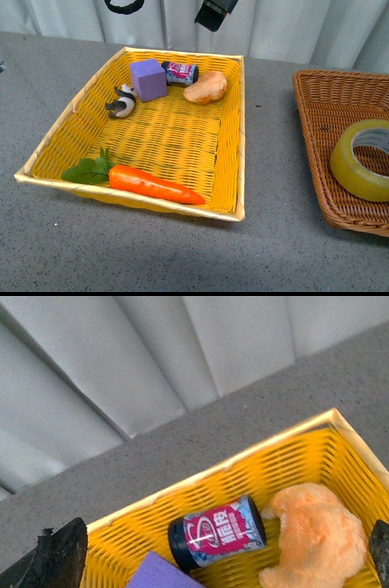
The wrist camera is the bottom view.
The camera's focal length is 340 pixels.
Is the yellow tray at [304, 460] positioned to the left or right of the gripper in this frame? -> Right!
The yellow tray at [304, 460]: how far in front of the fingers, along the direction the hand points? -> That'd be 188 mm.
